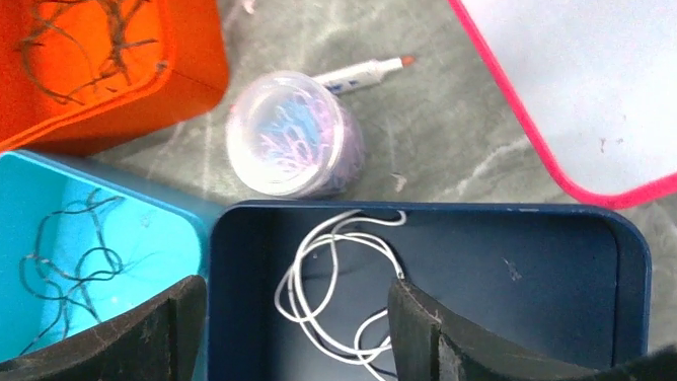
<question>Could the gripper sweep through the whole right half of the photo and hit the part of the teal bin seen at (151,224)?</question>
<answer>No</answer>
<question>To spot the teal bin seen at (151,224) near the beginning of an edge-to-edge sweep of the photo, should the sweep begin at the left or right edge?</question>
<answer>Left</answer>
